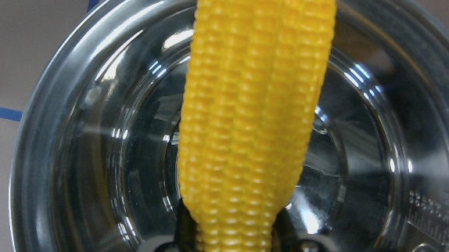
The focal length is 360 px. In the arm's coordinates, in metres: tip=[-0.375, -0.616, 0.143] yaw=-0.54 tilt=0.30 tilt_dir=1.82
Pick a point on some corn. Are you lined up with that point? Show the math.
Corn: pixel (265, 13)
Going straight down, the gripper lands at: (228, 219)
Offset right in the image ≈ 0.020 m
Offset up in the image ≈ 0.077 m
Image right, in the arm's axes = (cos(yaw), sin(yaw)) = (cos(-0.54), sin(-0.54)) = (0.858, -0.514)
Image up, in the arm's axes = (-sin(yaw), cos(yaw)) = (0.514, 0.858)
Move = offset right × image right + offset up × image up = 0.020 × (0.858, -0.514) + 0.077 × (0.514, 0.858) = (0.057, 0.056) m
New position = tip + move = (-0.375, -0.616) + (0.057, 0.056) = (-0.318, -0.560) m
Length of the move = √(0.057² + 0.056²) = 0.080 m
Lined up (within 0.02 m)? 0.080 ≥ 0.02, so no
